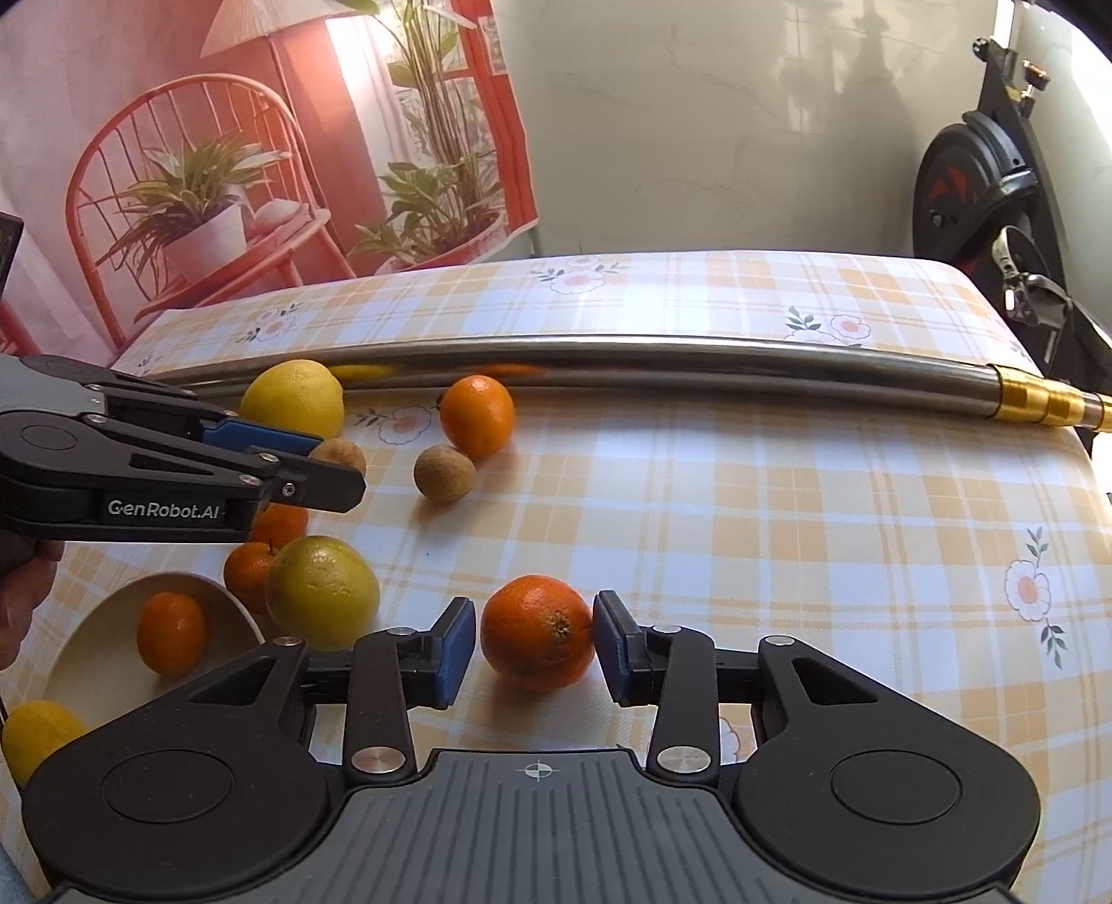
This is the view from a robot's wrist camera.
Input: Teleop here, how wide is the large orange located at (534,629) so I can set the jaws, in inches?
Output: 1.3 in
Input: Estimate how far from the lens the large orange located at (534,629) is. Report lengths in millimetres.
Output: 135 mm
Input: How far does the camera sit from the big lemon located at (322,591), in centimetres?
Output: 17.9 cm
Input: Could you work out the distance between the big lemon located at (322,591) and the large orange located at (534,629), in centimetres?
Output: 9.0 cm
